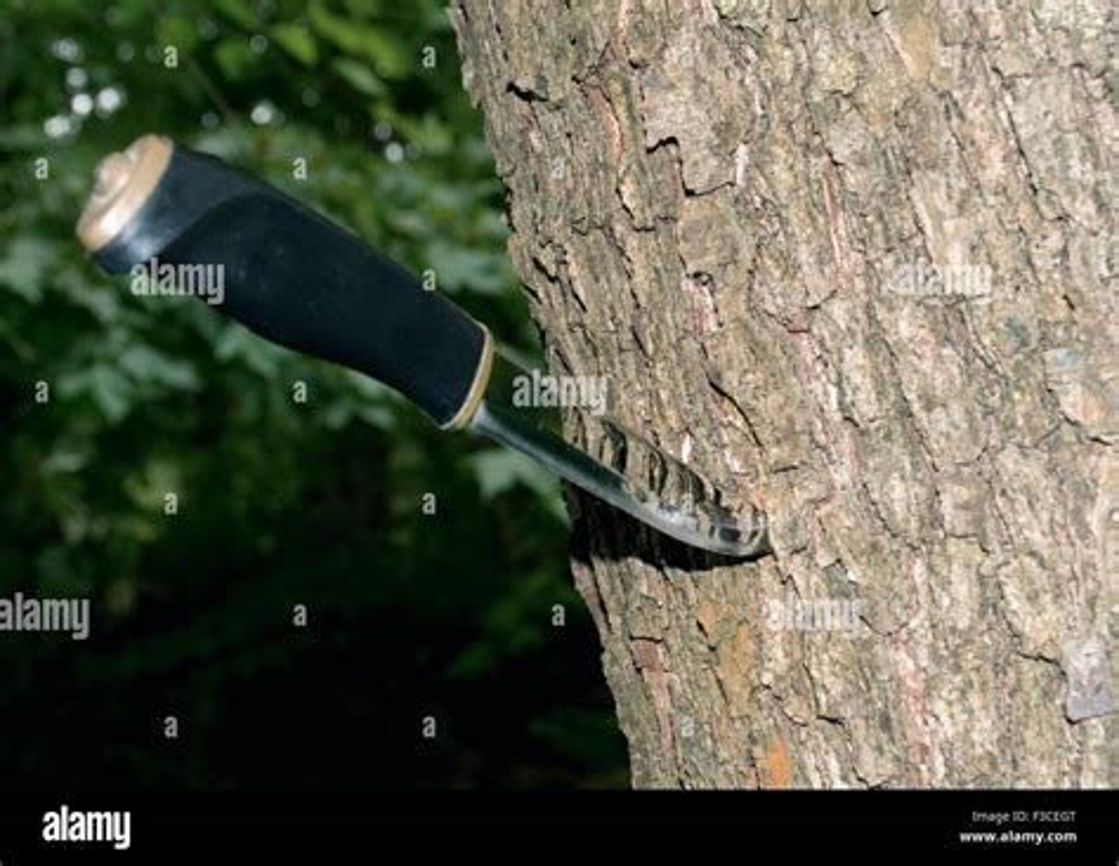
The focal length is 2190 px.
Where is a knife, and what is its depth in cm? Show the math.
Position in the image: (381, 329)
Edges: (97, 168), (768, 550)
Apparent size = sqrt((768 - 97)^2 + (550 - 168)^2) = 772 px
True size: about 20.5 cm
Depth = focal length * true size / apparent size = 2190 * 20.5 / 772 = 58.2 cm
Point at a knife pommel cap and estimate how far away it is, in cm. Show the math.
Position in the image: (121, 189)
Edges: (83, 244), (161, 135)
Apparent size = sqrt((161 - 83)^2 + (244 - 135)^2) = 134 px
True size: about 3.3 cm
Depth = focal length * true size / apparent size = 2190 * 3.3 / 134 = 53.9 cm
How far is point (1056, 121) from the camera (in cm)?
60.3
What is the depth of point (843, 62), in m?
0.614
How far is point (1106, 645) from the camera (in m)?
0.610
